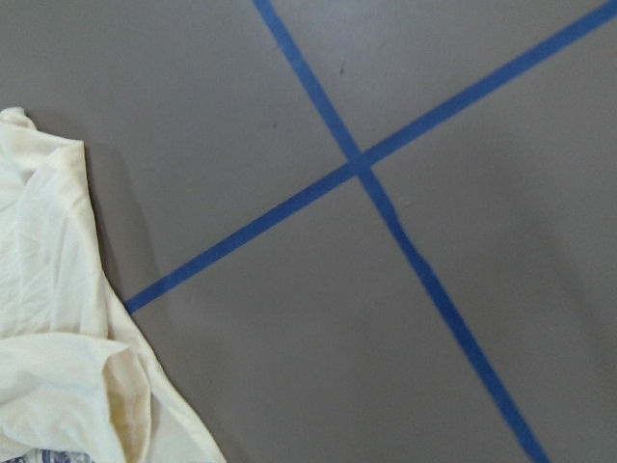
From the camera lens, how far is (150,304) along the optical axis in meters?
0.310

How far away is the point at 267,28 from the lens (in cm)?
29.5

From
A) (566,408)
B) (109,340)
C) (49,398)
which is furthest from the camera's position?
(49,398)

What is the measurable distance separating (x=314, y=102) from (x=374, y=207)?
0.078 meters

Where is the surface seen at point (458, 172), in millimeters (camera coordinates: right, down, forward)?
(88, -34, 263)

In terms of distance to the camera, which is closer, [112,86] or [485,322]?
[485,322]

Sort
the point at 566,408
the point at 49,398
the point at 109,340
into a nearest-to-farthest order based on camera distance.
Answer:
the point at 566,408 < the point at 109,340 < the point at 49,398

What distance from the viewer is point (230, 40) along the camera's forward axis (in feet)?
0.989

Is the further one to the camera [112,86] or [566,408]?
[112,86]

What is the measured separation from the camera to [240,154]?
0.297 meters

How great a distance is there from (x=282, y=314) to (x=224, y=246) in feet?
0.198

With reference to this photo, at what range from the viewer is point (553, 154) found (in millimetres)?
250

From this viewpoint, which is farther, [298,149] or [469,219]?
[298,149]

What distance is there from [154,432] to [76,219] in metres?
0.155

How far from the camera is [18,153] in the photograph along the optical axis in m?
0.321

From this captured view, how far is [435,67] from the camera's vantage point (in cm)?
26.8

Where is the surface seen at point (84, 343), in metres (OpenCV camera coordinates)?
(-0.148, 0.075, 0.293)

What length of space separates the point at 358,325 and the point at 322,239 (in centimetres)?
5.7

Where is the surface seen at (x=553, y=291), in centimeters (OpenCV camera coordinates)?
(13.6, 3.4, 24.8)

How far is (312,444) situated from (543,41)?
0.904 feet

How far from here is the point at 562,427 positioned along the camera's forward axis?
0.801 ft

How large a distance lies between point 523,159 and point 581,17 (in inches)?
3.35

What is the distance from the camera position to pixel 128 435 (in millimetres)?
300
